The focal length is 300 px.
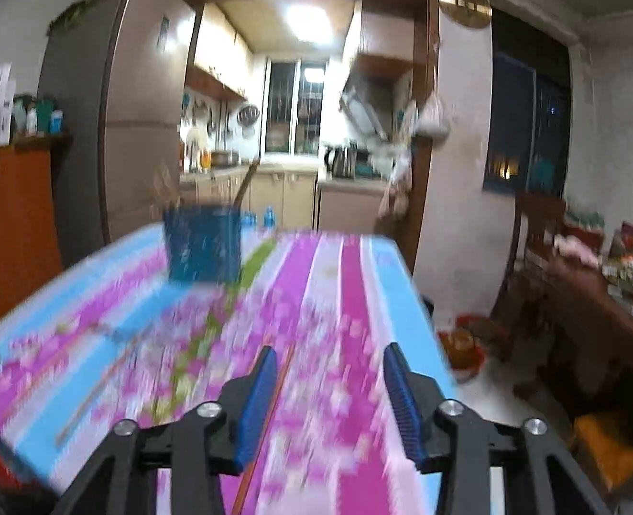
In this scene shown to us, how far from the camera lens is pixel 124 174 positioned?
95.2 cm

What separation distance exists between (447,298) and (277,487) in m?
1.77

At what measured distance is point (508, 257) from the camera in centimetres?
163.0

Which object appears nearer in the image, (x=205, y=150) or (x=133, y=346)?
(x=133, y=346)

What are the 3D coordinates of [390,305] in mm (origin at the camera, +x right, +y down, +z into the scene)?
(124, 79, 476)

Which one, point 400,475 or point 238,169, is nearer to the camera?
point 400,475

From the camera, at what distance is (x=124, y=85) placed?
80.0cm

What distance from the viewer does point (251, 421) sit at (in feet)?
0.23

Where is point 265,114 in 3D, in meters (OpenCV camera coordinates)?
(-0.676, -1.855, 3.449)

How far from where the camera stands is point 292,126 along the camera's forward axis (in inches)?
139.28

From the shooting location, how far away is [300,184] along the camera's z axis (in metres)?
3.21

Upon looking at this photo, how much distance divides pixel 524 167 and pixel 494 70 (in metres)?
0.67

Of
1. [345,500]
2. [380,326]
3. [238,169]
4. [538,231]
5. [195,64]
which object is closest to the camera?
[345,500]

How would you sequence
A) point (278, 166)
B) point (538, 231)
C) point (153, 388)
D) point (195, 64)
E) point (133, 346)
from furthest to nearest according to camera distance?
point (278, 166)
point (195, 64)
point (538, 231)
point (133, 346)
point (153, 388)

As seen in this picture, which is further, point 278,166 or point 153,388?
point 278,166

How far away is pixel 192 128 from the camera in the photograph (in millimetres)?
2615

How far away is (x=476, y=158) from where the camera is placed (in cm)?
143.4

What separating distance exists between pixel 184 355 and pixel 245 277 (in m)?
0.24

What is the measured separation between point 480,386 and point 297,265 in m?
1.18

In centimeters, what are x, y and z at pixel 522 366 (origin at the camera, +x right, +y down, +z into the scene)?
(116.8, 59.8, 127.9)

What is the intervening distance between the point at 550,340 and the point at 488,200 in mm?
1065

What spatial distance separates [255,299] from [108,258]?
447 mm

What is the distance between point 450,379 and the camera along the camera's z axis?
30.9 centimetres
